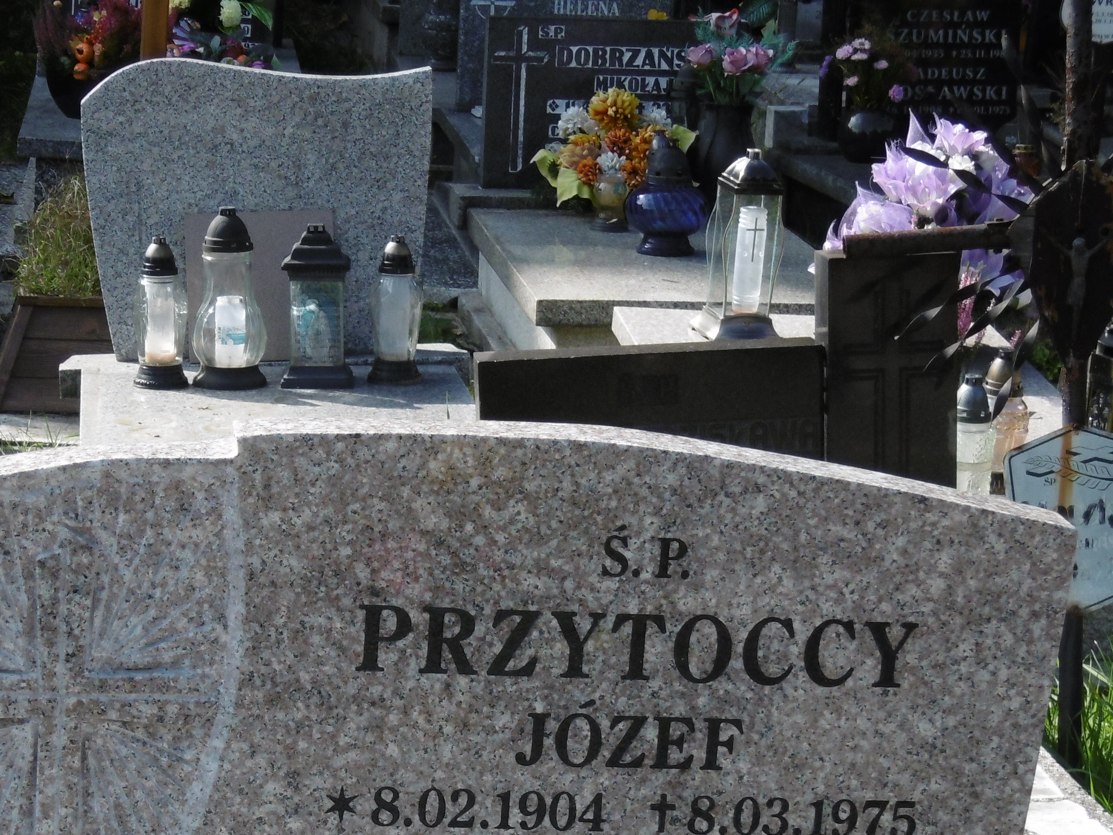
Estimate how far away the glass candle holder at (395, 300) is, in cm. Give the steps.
Endpoints: (398, 235), (394, 384)
True size ≈ 23.9 cm
Apparent size = √((398 - 394)² + (384 - 235)²) = 149 px
Focal length ≈ 3710 px
Distance = focal length × true size / apparent size = 3710 × 23.9 / 149 = 595.1 cm
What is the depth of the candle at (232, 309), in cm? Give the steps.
Endpoints: (228, 207), (228, 389)
True size ≈ 29.7 cm
Apparent size = 389 - 207 = 182 px
Distance = focal length × true size / apparent size = 3710 × 29.7 / 182 = 605.4 cm
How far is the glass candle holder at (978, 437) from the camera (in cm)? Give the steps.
Endpoints: (975, 368), (975, 494)
True size ≈ 18.2 cm
Apparent size = 494 - 368 = 126 px
Distance = focal length × true size / apparent size = 3710 × 18.2 / 126 = 535.9 cm
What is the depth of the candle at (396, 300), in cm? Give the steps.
Endpoints: (397, 235), (394, 384)
True size ≈ 24.0 cm
Apparent size = √((397 - 394)² + (384 - 235)²) = 149 px
Distance = focal length × true size / apparent size = 3710 × 24.0 / 149 = 597.6 cm
